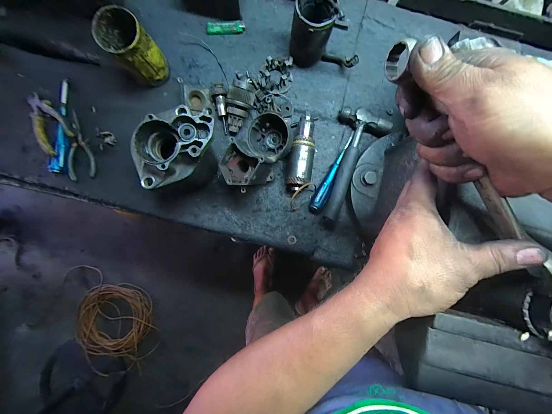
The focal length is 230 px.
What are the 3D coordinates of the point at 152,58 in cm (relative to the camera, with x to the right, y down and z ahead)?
(-22.3, -26.8, 42.0)

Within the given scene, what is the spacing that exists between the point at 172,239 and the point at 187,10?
1160mm

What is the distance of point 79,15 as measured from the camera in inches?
17.99

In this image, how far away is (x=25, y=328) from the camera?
1.096m

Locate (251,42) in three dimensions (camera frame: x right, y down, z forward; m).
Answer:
(-0.053, -0.350, 0.494)

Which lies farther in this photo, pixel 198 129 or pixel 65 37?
pixel 65 37

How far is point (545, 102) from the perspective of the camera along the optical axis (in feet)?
0.440

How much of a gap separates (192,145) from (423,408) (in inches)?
15.72

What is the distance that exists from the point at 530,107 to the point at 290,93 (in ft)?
1.376

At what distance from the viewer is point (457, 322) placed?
208mm

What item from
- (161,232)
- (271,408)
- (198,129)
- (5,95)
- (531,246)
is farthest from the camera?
(161,232)

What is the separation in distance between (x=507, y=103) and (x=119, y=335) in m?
1.520

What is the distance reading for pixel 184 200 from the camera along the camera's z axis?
487mm

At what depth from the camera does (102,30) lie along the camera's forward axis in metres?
0.386

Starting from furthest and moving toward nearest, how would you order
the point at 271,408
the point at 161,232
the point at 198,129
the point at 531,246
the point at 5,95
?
the point at 161,232, the point at 5,95, the point at 198,129, the point at 271,408, the point at 531,246

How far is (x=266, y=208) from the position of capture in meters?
0.483

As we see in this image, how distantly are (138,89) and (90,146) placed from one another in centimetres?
15.3

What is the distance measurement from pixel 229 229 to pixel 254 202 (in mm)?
76

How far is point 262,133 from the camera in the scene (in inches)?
17.95

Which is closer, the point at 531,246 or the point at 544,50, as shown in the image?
the point at 531,246

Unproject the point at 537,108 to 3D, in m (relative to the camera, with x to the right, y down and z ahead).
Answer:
(0.151, -0.057, 0.134)

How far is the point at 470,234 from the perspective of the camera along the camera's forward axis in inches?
8.55
